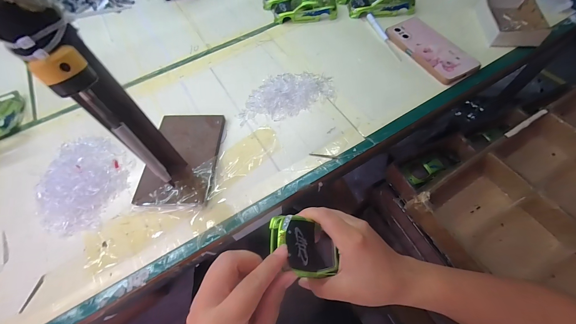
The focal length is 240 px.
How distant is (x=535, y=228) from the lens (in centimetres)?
35.8

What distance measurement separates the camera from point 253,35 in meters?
0.487

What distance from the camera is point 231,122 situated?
390 mm

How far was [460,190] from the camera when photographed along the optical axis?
399 mm

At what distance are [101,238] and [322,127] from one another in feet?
1.104

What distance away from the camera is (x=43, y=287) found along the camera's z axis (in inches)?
11.49

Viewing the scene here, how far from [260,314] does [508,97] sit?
0.876 m

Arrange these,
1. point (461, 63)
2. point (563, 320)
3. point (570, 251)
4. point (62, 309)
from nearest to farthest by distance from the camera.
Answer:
point (563, 320), point (62, 309), point (570, 251), point (461, 63)

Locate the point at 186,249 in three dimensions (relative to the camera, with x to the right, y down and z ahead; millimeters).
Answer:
(-126, 109, 304)

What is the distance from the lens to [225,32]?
0.498 m

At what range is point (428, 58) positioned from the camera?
0.419 m

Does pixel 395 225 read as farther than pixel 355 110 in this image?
Yes

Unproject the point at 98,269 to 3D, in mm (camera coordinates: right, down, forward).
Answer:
(-231, 132, 298)

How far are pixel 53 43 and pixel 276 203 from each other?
0.253 meters

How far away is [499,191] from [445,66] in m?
0.222

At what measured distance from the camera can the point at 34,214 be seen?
1.084ft

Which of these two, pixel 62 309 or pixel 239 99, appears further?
pixel 239 99

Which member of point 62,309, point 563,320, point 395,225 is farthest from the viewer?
point 395,225

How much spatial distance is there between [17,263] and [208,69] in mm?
381

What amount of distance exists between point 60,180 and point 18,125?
0.169 meters

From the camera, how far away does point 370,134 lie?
0.364 meters

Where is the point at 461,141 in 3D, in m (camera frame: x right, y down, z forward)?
(0.328, -0.039, 0.459)
